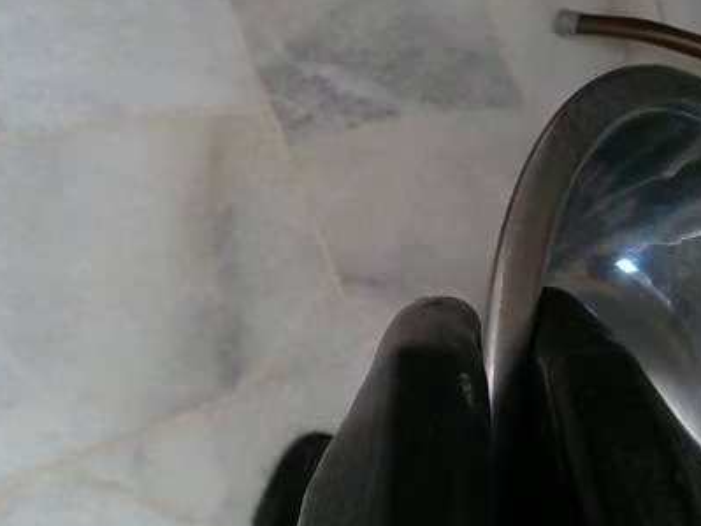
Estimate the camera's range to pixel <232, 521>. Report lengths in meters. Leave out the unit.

0.642

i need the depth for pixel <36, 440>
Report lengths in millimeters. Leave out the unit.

636

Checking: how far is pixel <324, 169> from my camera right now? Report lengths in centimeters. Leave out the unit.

71.1

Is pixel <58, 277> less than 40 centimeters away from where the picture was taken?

nope

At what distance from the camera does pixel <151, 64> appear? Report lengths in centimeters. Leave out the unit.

70.7

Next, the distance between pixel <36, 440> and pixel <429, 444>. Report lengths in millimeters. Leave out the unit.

648

